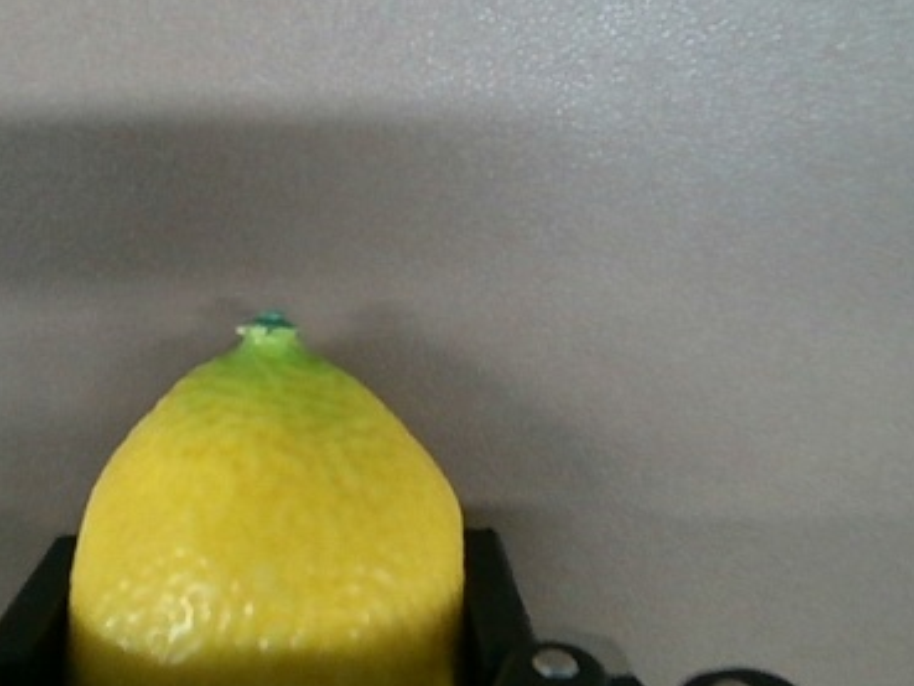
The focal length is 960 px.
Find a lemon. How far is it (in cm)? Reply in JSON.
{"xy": [266, 575], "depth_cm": 11.0}
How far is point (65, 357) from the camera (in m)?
0.166
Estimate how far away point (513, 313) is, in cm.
16.1
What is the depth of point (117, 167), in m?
0.162
